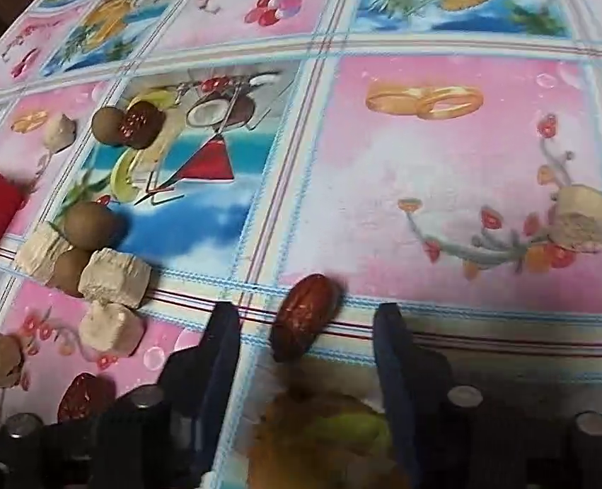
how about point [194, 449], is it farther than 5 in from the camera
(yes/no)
No.

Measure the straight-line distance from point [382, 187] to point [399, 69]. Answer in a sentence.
Measured in 3D, the distance from point [382, 187] to point [399, 69] is 2.7 in.

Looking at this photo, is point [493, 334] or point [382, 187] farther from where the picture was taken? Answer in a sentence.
As for point [493, 334] and point [382, 187], the farther away is point [382, 187].

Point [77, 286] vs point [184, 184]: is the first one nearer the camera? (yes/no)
Yes.

